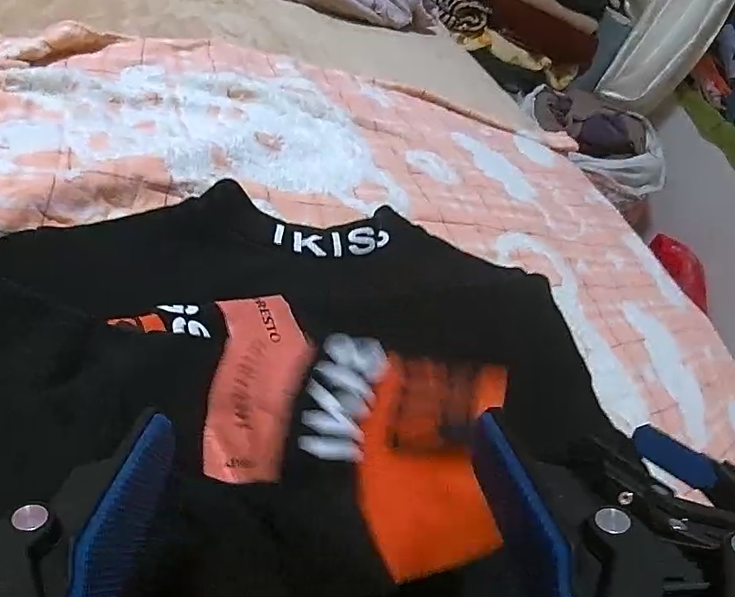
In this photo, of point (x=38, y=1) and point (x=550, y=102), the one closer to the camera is point (x=38, y=1).
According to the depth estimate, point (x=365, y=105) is 574 millimeters from the camera.
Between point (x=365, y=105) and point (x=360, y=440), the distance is 450 millimeters.
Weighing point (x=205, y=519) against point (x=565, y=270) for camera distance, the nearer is point (x=205, y=519).
